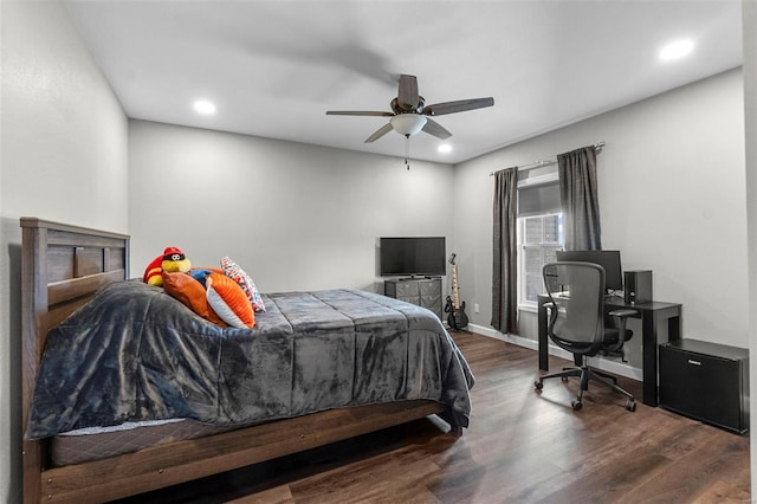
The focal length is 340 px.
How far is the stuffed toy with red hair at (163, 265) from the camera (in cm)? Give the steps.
Edges: (143, 280), (186, 257)
Physical size ~ 35.2 cm
Size in pixels = sqrt((186 - 143)**2 + (280 - 257)**2) = 49 px
Distance = focal length * physical size / size in pixels = 340 * 35.2 / 49 = 244.2 cm
